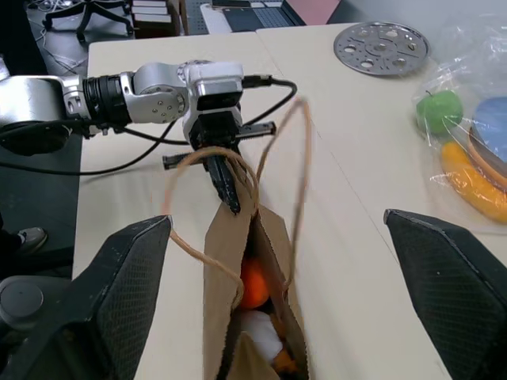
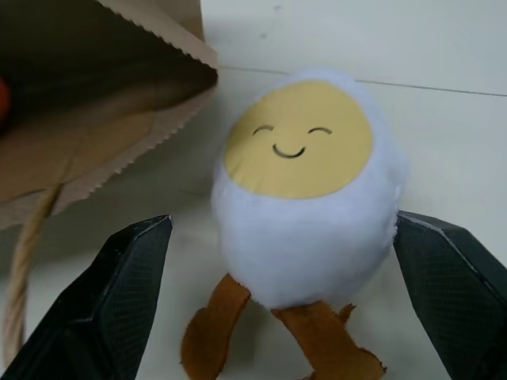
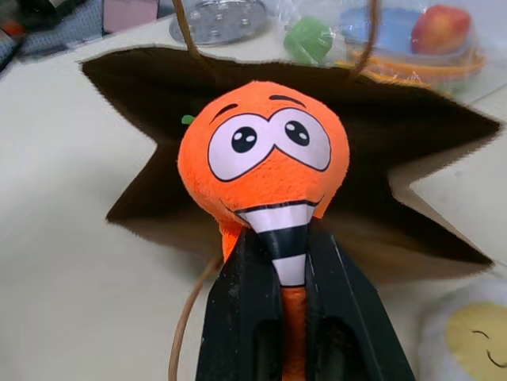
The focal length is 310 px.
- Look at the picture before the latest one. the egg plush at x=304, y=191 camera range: 88 mm
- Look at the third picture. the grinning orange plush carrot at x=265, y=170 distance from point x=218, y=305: 36 mm
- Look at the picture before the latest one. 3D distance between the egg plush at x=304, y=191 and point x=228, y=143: 38 mm
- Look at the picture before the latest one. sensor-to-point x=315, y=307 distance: 84 mm
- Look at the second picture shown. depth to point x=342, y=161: 99 mm
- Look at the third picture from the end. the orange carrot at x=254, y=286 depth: 313 mm
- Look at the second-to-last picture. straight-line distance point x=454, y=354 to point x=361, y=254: 29 mm
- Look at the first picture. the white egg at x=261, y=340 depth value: 305 mm
